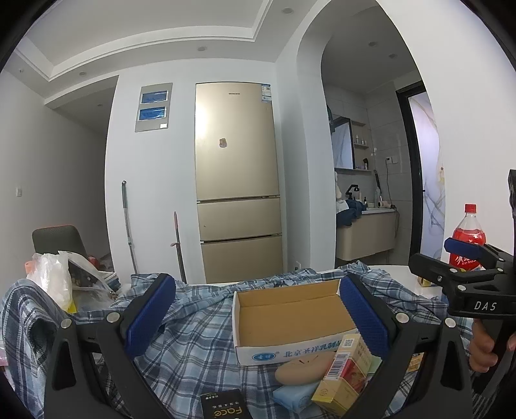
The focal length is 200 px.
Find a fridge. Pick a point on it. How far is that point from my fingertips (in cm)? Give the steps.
Where the fingertips would meet: at (257, 269), depth ≈ 13.1 cm
Fridge: at (239, 211), depth ≈ 122.0 cm
Ahead = object depth - fingertip depth = 122.0 - 13.1 = 108.9 cm
Right of the fingertips ≈ -11.7 cm
Down from the fingertips ≈ -7.1 cm
Straight-line distance = √(ahead² + right² + down²) = √(108.9² + (-11.7)² + (-7.1)²) = 109.8 cm
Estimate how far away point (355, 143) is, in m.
1.949
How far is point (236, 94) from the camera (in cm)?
114.5
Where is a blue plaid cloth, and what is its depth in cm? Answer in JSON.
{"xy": [190, 358], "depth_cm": 22.8}
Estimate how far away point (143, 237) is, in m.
1.535
